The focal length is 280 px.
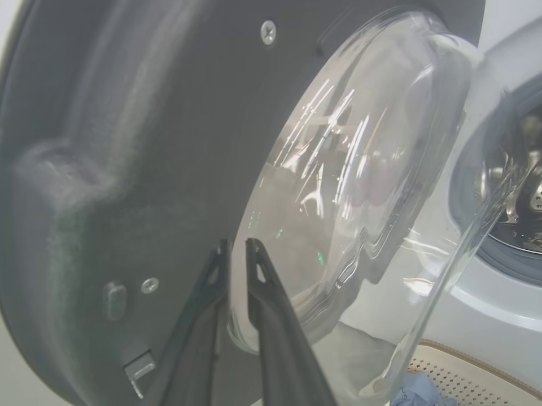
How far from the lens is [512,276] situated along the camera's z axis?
1.517ft

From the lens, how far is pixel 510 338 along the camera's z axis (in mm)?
488

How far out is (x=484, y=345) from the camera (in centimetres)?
51.9

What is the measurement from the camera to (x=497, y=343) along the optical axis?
0.503 m

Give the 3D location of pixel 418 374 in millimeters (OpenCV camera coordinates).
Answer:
(278, 324, 523)

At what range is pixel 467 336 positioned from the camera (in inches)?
20.84

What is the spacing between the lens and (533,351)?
477mm

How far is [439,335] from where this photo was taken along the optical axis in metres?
0.558

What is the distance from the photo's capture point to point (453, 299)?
510 mm

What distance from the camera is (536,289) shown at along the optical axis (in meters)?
0.453

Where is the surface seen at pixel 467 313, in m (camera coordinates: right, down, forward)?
(0.352, 0.199, 0.508)
